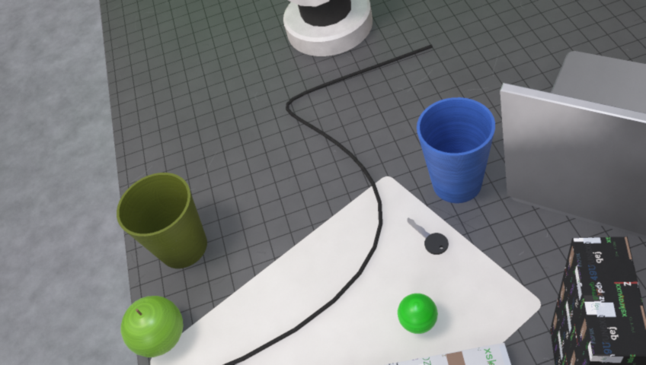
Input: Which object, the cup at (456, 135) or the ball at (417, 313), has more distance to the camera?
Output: the cup
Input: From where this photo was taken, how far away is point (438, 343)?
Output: 63.1 centimetres
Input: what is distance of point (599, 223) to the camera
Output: 67.1 centimetres
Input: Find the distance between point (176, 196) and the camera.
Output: 73.1 centimetres
